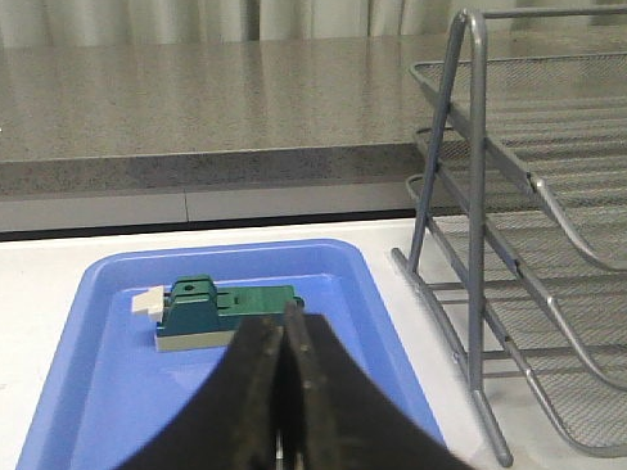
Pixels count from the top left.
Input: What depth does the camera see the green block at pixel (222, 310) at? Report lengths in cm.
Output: The distance between the lens and the green block at pixel (222, 310) is 51.9 cm.
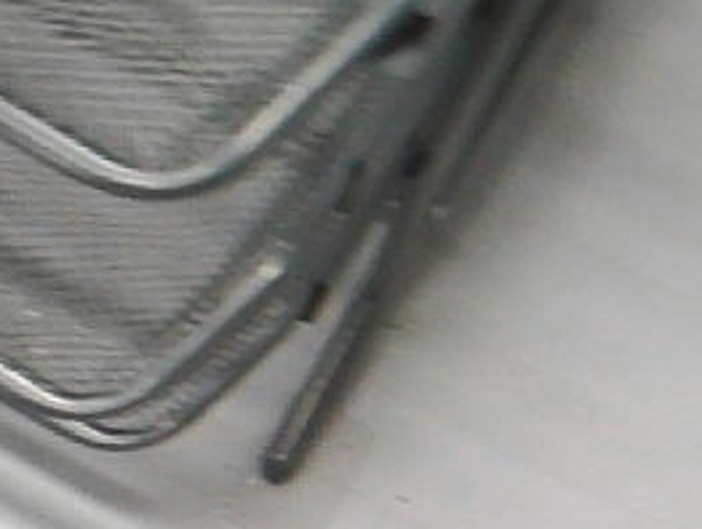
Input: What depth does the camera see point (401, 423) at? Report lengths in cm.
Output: The distance between the lens and point (401, 423) is 37.6 cm.
